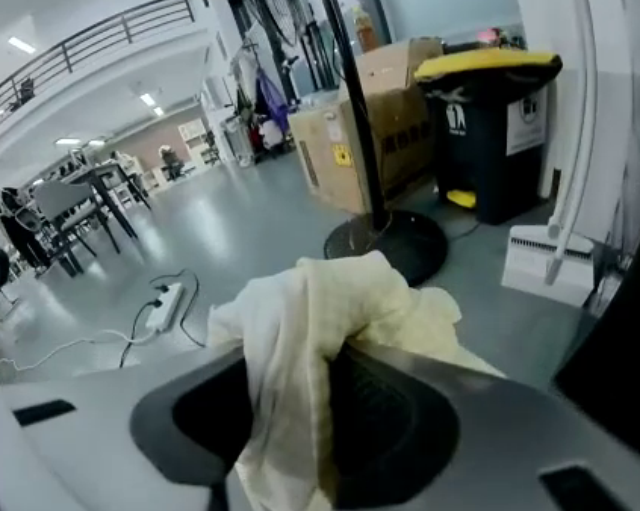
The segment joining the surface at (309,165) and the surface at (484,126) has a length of 799 mm.
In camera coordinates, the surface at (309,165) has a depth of 1108 mm.
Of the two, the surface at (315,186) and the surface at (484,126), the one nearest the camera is the surface at (484,126).
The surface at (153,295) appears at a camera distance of 888 mm.
